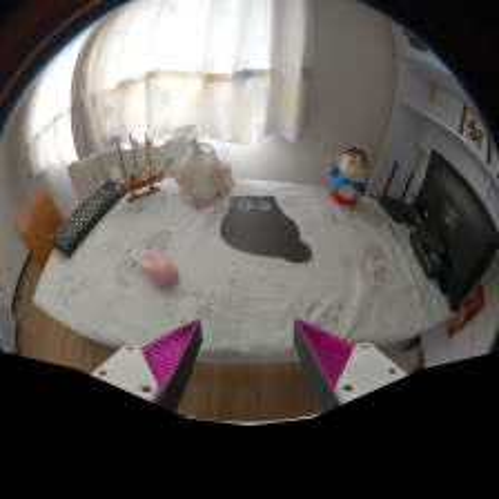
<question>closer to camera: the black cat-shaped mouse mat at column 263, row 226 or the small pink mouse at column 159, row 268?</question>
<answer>small pink mouse</answer>
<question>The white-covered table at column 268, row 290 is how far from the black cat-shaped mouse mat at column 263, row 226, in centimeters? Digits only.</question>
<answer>20.3</answer>
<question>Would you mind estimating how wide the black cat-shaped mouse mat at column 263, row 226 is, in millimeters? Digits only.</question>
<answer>216</answer>
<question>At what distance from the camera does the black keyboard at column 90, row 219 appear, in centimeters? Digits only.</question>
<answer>45.2</answer>
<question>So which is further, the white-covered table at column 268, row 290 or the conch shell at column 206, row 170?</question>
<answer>conch shell</answer>
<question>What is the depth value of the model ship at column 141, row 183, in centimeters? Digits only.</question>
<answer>55.3</answer>
